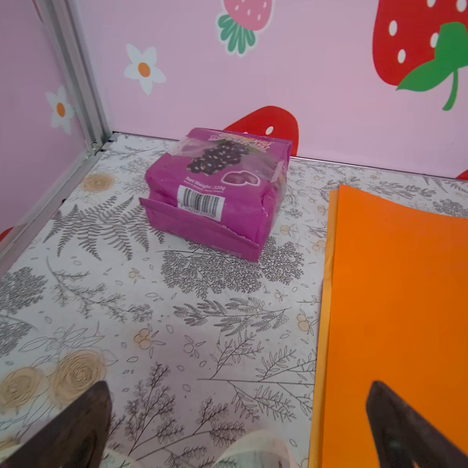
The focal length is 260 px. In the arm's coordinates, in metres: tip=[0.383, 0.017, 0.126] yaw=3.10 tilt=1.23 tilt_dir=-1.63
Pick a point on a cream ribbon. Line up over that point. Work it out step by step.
Cream ribbon: at (254, 445)
Going straight down, the gripper lands at: (229, 451)
Error right in the picture ≈ 0.018 m
Error up in the picture ≈ 0.004 m
Picture right, in the arm's axes = (cos(yaw), sin(yaw)) = (cos(3.10), sin(3.10)) = (-0.999, 0.042)
Picture up, in the arm's axes = (-sin(yaw), cos(yaw)) = (-0.042, -0.999)
Move = error right · picture right + error up · picture up = 0.018 · (-0.999, 0.042) + 0.004 · (-0.042, -0.999) = (-0.018, -0.003) m
Goal = tip + move = (0.383, 0.017) + (-0.018, -0.003) = (0.365, 0.014) m
Distance to move = √((-0.018)² + (-0.003)²) = 0.018 m
Already lined up (within 0.02 m)? 0.018 < 0.02, so yes
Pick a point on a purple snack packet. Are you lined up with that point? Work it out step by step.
Purple snack packet: at (217, 194)
Going straight down, the gripper lands at: (229, 451)
Error right in the picture ≈ -0.018 m
Error up in the picture ≈ 0.173 m
Picture right, in the arm's axes = (cos(yaw), sin(yaw)) = (cos(3.10), sin(3.10)) = (-0.999, 0.042)
Picture up, in the arm's axes = (-sin(yaw), cos(yaw)) = (-0.042, -0.999)
Move = error right · picture right + error up · picture up = -0.018 · (-0.999, 0.042) + 0.173 · (-0.042, -0.999) = (0.011, -0.174) m
Goal = tip + move = (0.383, 0.017) + (0.011, -0.174) = (0.394, -0.157) m
Distance to move = √(0.011² + (-0.174)²) = 0.174 m
Lined up (within 0.02 m)? 0.174 ≥ 0.02, so no
